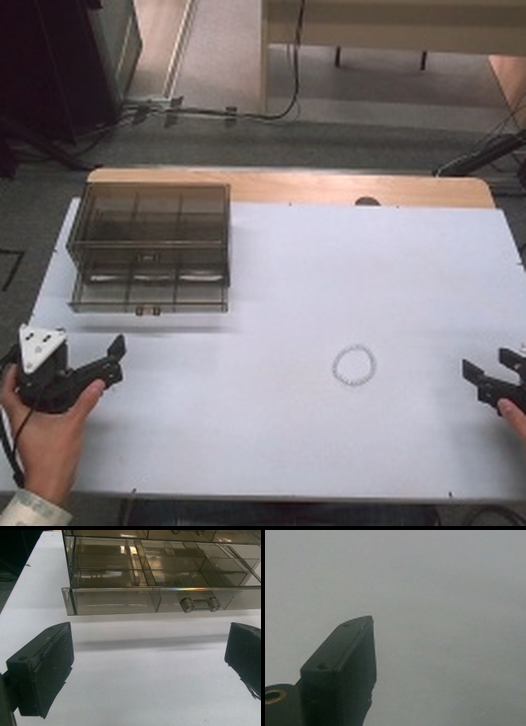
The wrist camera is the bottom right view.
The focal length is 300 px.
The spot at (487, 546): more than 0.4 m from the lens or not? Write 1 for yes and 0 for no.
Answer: 0
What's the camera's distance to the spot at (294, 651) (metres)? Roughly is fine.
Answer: 0.17 m
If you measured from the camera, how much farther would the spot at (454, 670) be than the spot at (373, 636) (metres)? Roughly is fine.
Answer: 0.05 m
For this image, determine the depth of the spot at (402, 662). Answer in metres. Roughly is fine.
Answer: 0.15 m
